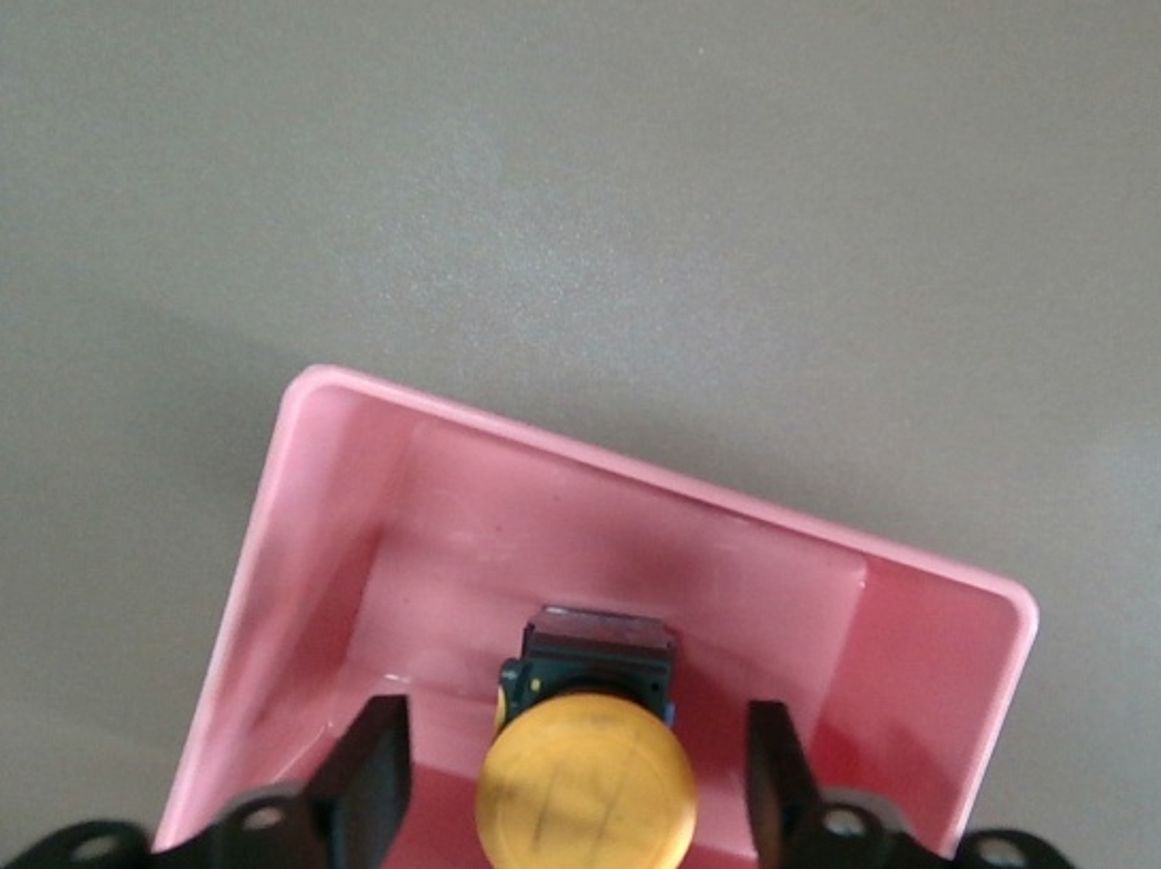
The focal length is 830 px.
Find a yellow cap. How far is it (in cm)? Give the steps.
Position in the image: (586, 804)
Opposite edges: (476, 804), (695, 804)
Apparent size = 695 - 476 = 219 px
Actual size ≈ 3.8 cm
Depth = focal length * actual size / apparent size = 830 * 3.8 / 219 = 14.4 cm
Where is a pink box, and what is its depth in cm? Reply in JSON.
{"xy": [416, 522], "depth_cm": 21.5}
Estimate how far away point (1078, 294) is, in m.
0.22
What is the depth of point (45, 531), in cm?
21.4
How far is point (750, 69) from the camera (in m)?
0.21
